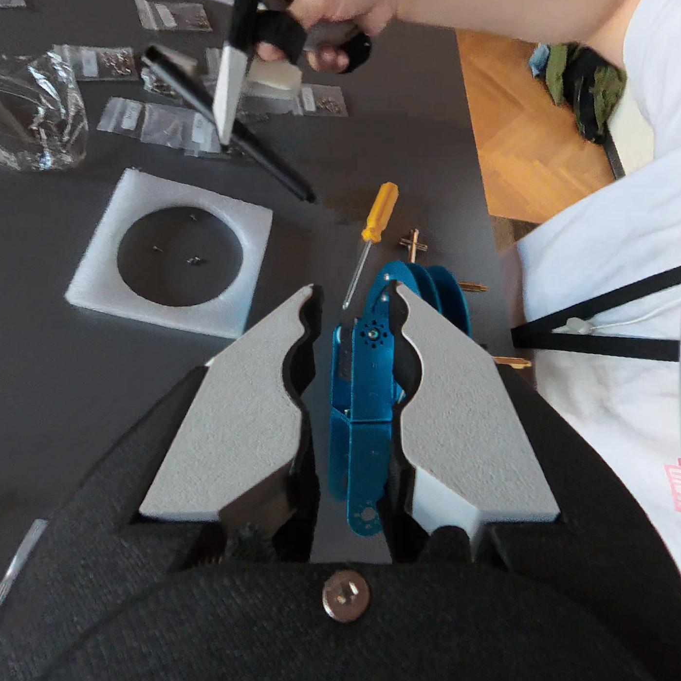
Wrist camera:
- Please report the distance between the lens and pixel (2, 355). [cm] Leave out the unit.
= 26.2
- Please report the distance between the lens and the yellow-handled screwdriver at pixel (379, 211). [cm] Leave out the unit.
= 35.5
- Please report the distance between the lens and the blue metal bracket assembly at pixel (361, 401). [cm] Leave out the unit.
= 22.1
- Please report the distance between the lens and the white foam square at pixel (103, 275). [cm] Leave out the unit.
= 28.0
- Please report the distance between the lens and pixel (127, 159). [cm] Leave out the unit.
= 32.6
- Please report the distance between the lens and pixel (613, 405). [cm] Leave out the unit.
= 29.8
